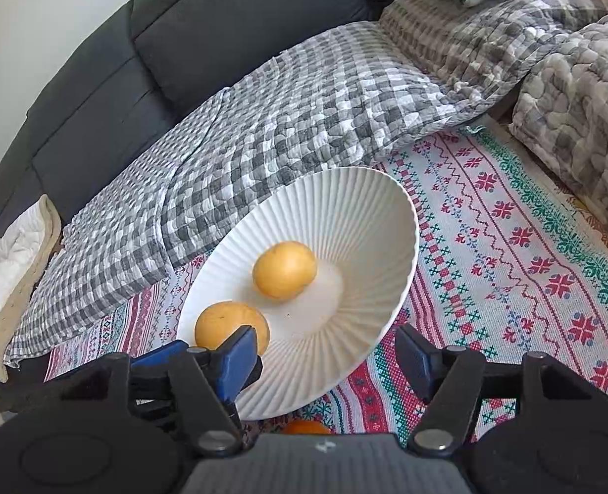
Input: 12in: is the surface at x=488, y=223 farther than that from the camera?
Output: No
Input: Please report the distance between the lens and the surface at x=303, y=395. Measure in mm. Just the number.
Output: 183
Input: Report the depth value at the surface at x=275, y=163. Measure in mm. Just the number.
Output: 374
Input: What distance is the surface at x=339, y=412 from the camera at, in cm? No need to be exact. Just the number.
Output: 21
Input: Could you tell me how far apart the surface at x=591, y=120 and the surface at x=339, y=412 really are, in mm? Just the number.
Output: 249
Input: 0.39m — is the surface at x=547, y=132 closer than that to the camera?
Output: Yes
